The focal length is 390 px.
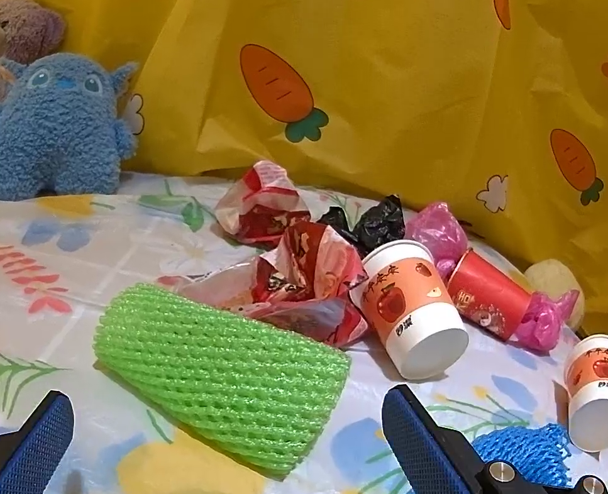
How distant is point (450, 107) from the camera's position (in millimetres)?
473

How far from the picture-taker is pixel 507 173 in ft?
1.70

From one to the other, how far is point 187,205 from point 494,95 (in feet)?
1.41

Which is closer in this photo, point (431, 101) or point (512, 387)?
point (512, 387)

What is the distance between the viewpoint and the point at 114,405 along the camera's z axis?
0.508 feet

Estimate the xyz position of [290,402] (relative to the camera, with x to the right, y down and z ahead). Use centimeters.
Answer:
(-0.4, 6.5, 15.2)

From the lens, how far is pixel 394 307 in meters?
0.25

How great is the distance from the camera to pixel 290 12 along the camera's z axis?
0.47 metres

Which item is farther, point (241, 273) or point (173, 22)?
point (173, 22)

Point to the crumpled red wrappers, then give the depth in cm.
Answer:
(296, 278), 25.8 cm

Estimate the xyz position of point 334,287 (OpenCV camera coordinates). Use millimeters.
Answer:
(19, 24, 233)

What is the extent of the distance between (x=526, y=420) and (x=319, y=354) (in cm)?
19.6

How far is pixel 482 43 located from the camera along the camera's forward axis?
418 mm

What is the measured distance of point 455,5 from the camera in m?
0.41

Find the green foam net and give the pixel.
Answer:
(221, 372)

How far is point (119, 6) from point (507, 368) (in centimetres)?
60.6

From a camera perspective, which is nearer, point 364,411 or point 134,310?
point 134,310

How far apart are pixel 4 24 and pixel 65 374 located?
53.1cm

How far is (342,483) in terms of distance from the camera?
0.509ft
